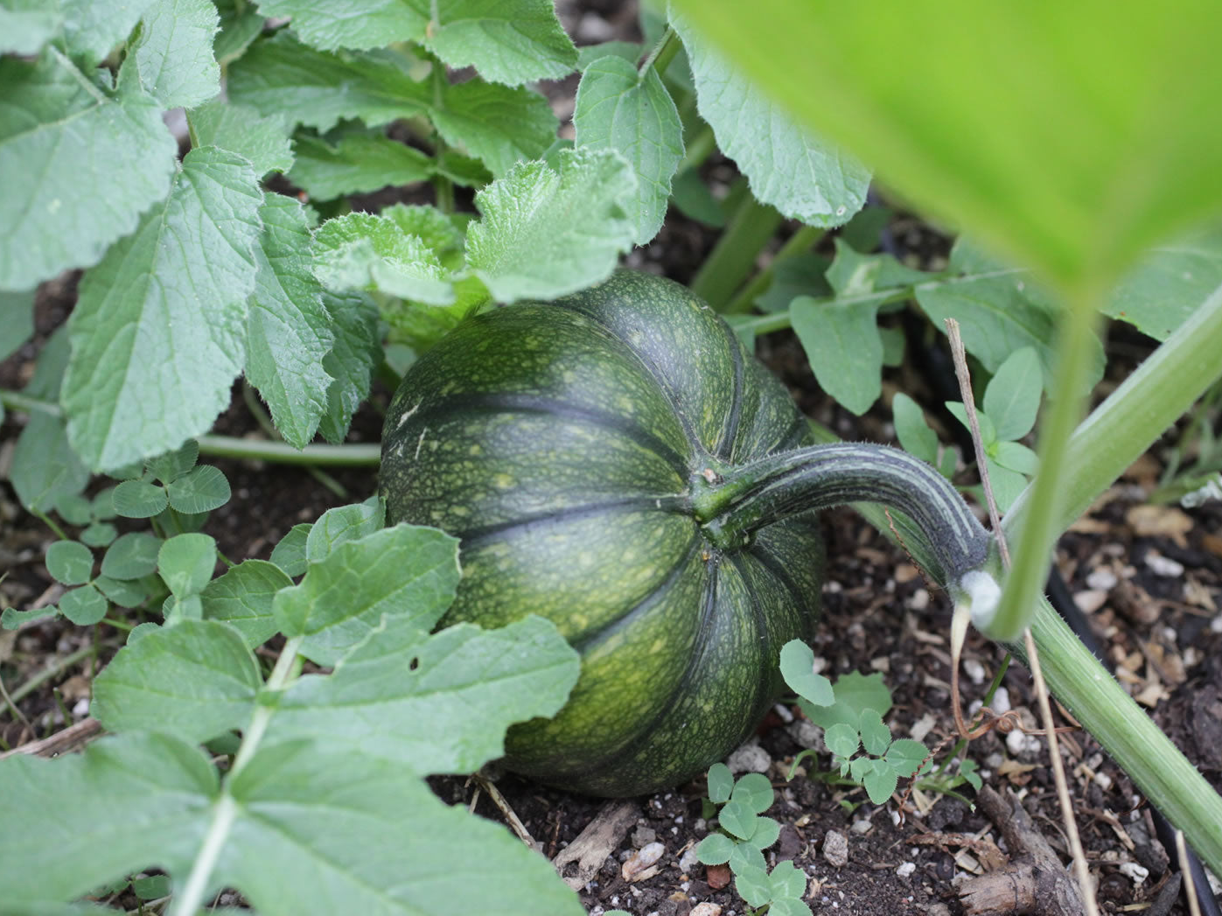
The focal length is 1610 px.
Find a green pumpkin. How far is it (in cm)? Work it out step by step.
Pixel: (612, 517)
Edges: (531, 304), (703, 772)
Size in pixels = sqrt((703 - 531)^2 + (772 - 304)^2) = 499 px
Actual size ≈ 17.1 cm
Distance = focal length * actual size / size in pixels = 1610 * 17.1 / 499 = 55.2 cm
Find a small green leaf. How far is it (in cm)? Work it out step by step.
Pixel: (772, 143)
Edges: (670, 10), (848, 218)
Size in pixels = sqrt((848 - 670)^2 + (218 - 10)^2) = 274 px
Actual size ≈ 9.9 cm
Distance = focal length * actual size / size in pixels = 1610 * 9.9 / 274 = 58.2 cm
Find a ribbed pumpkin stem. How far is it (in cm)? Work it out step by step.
Pixel: (837, 489)
Edges: (695, 479), (986, 527)
Size in pixels = sqrt((986 - 695)^2 + (527 - 479)^2) = 295 px
Actual size ≈ 10.2 cm
Distance = focal length * actual size / size in pixels = 1610 * 10.2 / 295 = 55.7 cm
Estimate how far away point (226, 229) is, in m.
0.537
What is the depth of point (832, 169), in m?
0.589
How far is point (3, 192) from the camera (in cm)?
48.6
